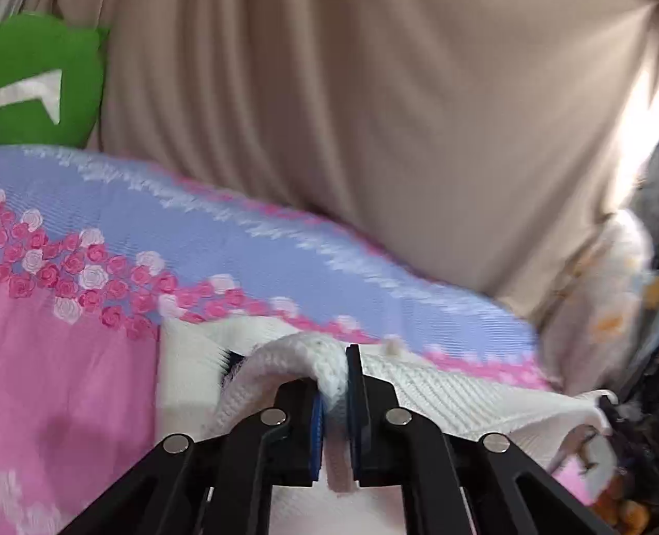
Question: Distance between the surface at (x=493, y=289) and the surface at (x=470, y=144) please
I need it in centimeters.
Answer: Approximately 43.5 centimetres.

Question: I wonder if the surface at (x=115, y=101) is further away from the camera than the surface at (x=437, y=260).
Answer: No.

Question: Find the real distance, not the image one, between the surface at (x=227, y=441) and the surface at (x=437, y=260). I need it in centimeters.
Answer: Approximately 69.5 centimetres.

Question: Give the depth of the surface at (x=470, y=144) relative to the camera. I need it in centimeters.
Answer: Approximately 50.9 centimetres.

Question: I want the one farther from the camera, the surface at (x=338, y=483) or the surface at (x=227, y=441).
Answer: The surface at (x=338, y=483).

